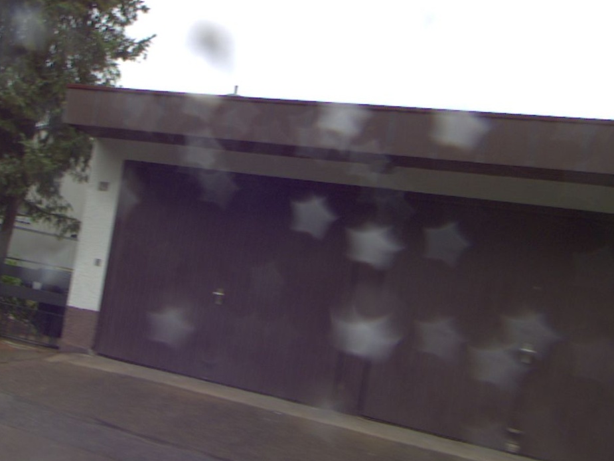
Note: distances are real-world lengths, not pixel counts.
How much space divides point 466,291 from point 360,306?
1.02 m

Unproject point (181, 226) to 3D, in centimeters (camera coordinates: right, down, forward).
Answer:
(-144, -5, 741)

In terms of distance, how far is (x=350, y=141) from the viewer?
6.46 m

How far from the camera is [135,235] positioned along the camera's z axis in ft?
24.7

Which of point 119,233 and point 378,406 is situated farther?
point 119,233

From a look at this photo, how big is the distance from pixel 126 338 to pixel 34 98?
10.2 ft

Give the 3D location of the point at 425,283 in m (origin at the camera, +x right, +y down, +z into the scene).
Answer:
(1.16, 0.52, 6.80)

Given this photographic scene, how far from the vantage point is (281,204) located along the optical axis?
721cm

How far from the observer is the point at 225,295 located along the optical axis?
7.19 metres

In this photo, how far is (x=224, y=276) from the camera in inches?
285

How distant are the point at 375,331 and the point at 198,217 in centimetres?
230

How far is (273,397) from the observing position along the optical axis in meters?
6.91

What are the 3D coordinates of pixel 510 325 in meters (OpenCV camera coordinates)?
(1.91, 0.88, 6.60)

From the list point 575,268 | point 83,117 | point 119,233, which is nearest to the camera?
point 575,268

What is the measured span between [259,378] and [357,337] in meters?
1.13

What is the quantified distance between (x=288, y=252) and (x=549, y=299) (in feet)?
8.35

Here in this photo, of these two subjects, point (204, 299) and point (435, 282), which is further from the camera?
point (204, 299)

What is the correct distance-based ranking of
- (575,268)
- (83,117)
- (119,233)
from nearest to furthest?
(575,268), (83,117), (119,233)

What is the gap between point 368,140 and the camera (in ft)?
21.0

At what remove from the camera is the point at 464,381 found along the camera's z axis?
6588mm

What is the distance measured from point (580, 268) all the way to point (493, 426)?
5.34 feet

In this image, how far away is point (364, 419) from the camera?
6.68m
